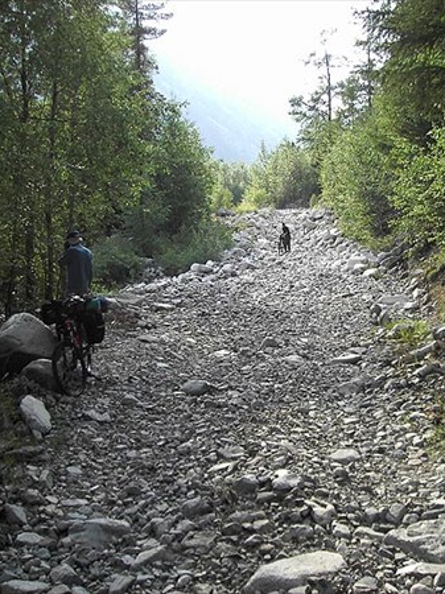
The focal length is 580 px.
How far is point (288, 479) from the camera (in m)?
5.734
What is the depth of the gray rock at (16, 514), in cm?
533.2
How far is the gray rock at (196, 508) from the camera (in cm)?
553.1
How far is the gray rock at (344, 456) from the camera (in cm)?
646.9
